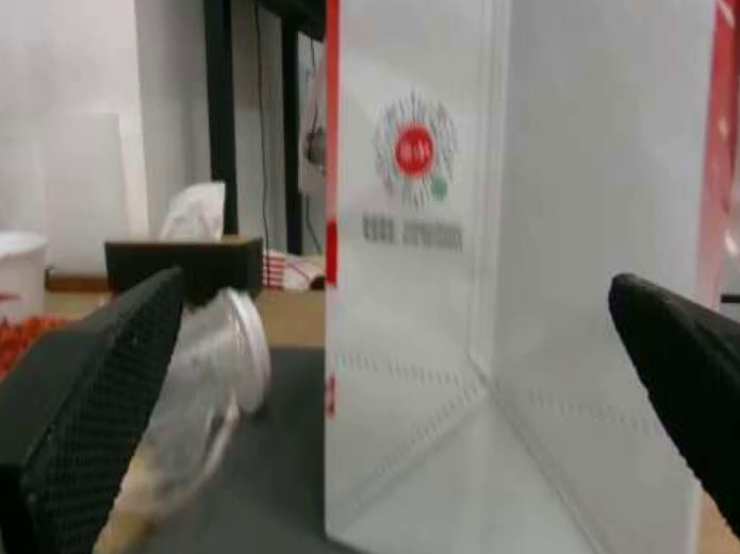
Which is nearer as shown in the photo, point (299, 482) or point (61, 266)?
point (299, 482)

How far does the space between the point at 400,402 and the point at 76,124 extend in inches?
30.53

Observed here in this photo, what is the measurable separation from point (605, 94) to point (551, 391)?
0.348 ft

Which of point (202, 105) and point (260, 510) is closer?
point (260, 510)

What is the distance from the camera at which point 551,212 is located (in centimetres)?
24.3

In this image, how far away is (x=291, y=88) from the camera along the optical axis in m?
1.423

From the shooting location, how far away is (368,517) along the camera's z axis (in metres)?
0.312

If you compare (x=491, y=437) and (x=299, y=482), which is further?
(x=299, y=482)

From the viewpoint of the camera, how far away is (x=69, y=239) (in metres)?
0.867

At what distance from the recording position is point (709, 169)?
205 millimetres

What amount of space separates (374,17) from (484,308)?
12.8 centimetres

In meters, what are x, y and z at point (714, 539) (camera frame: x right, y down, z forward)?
(0.208, 0.119, 0.320)

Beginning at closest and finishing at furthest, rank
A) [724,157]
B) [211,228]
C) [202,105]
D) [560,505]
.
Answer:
1. [724,157]
2. [560,505]
3. [211,228]
4. [202,105]

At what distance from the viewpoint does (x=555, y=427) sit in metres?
0.256

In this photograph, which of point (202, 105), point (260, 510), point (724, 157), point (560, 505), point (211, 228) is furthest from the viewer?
point (202, 105)

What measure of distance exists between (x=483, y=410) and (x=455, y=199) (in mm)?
84

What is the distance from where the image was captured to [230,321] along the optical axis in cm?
44.6

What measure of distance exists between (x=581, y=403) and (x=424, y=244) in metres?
0.096

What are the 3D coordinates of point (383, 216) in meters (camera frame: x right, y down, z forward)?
(0.007, -0.025, 0.284)

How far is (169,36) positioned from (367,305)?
2.604 ft

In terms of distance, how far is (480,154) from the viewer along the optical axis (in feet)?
0.853

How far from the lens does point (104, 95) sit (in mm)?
844

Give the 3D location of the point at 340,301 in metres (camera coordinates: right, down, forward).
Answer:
(-0.018, 0.011, 0.301)
